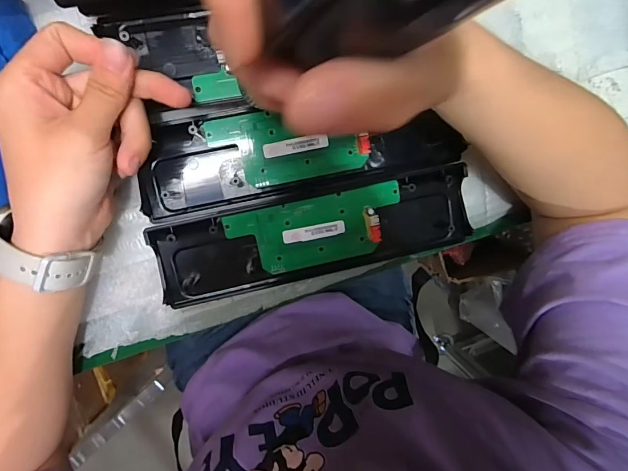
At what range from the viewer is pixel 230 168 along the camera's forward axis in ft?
0.948

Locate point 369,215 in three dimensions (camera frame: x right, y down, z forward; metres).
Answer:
(0.043, -0.016, 0.295)

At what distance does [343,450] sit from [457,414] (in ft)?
0.268

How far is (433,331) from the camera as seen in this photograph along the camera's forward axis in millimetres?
1195

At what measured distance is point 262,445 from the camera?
11.35 inches

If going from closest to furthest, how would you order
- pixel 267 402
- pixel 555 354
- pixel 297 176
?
pixel 555 354
pixel 297 176
pixel 267 402

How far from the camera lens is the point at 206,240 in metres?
0.294

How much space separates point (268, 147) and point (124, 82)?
10.5 cm

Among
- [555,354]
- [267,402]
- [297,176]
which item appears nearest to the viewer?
[555,354]

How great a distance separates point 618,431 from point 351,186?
21.1 centimetres

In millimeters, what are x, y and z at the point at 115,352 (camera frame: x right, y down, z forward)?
(-161, 95, 305)

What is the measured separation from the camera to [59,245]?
0.683 feet

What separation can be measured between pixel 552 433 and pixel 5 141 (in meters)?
0.327

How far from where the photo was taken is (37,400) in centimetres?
26.0

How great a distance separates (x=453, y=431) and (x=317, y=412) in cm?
10.6

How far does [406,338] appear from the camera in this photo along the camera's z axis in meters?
0.465

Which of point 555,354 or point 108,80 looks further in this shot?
point 555,354

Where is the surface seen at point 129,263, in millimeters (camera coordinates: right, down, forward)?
(-142, 22, 289)

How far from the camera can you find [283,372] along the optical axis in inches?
14.10

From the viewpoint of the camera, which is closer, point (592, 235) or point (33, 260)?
point (33, 260)

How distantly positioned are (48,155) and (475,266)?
3.070 ft

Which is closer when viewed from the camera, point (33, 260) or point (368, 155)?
point (33, 260)

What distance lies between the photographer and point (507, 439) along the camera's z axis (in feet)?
0.715
